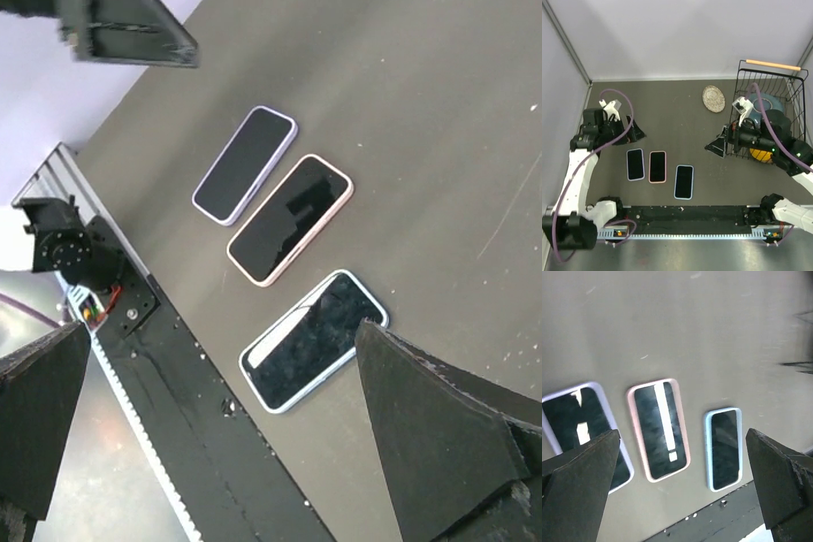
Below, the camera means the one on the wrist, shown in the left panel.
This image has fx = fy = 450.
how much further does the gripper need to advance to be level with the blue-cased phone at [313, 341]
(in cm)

15 centimeters

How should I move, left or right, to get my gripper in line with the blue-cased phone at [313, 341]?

Right

